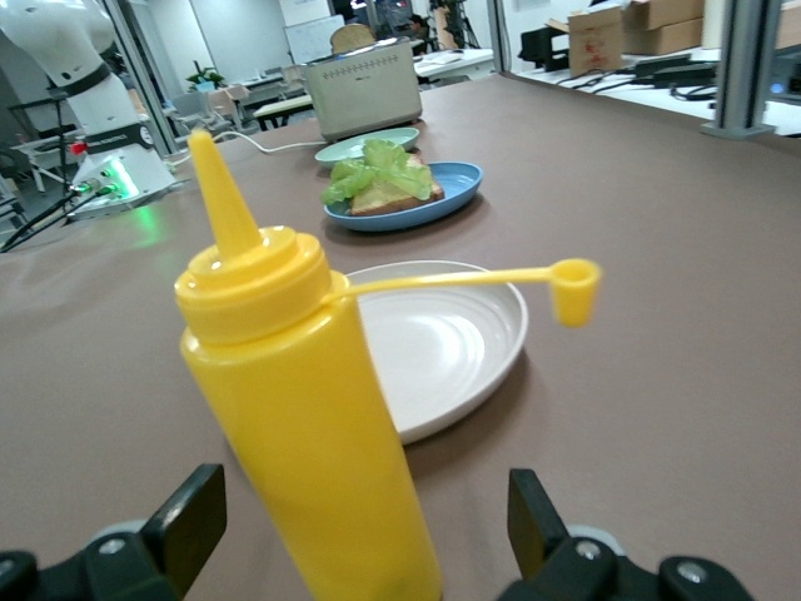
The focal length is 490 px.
<question>Relative to my fingertips, how far to the side is the yellow squeeze bottle at (x=279, y=362), in centimetres?</question>
<answer>1.8 centimeters to the left.</answer>
<question>What distance separates the yellow squeeze bottle at (x=279, y=362) from the camera, in centimetres?</question>
<answer>About 11.0 centimeters.</answer>
<question>In the eye-in-hand camera, how far vertically is the yellow squeeze bottle at (x=279, y=362) from the gripper's approach line, in centimetres?</question>
<answer>5.2 centimeters up.</answer>
